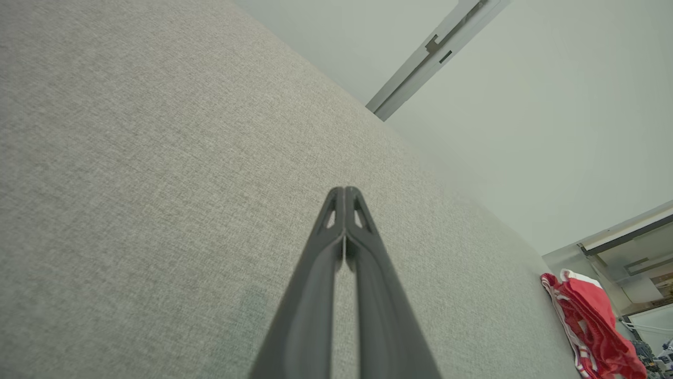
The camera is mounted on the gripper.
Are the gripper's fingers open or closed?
The gripper's fingers are closed, with their tips together.
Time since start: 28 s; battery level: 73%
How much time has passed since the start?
28 s have passed since the start.
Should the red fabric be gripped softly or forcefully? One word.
Softly
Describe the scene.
A grey gripper points out over a wide, plain surface covered in pale, woven-looking material. Pale wall-like panels rise beyond it, with a metal strip running between them. A bundle of red and white fabric lies at the right, near some clutter.
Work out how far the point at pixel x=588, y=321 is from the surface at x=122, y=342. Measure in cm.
I'd say 56.7 centimetres.
